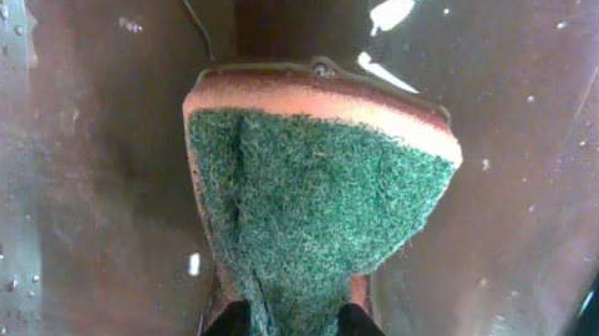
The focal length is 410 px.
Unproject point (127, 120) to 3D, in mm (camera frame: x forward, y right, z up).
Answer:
(94, -40, 11)

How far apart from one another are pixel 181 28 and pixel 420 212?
2.46 inches

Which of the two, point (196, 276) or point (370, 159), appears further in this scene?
point (196, 276)

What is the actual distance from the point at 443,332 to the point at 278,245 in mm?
67

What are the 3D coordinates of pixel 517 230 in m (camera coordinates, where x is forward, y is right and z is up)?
(0.103, 0.056, -0.016)

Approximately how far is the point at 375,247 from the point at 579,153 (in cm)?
5.9

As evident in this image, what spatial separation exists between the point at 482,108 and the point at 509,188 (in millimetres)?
22

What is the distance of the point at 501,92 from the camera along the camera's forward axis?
91mm

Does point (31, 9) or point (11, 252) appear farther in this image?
point (11, 252)

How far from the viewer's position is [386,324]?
0.113m

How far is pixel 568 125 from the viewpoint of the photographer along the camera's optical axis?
0.308 feet

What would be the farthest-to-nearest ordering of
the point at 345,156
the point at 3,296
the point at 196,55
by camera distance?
the point at 3,296 → the point at 196,55 → the point at 345,156

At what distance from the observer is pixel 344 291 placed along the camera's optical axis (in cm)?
8.1

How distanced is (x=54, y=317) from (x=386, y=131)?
0.109 m

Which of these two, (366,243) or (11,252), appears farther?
(11,252)

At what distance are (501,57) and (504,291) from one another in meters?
0.062

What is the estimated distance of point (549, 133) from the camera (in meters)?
0.095

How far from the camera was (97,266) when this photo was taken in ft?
0.356

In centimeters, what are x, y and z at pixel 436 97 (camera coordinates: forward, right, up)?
(9.2, 3.1, 1.6)

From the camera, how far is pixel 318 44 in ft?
0.289

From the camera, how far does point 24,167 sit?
98mm

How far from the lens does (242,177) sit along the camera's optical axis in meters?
0.073

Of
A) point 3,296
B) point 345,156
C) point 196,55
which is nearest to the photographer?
point 345,156
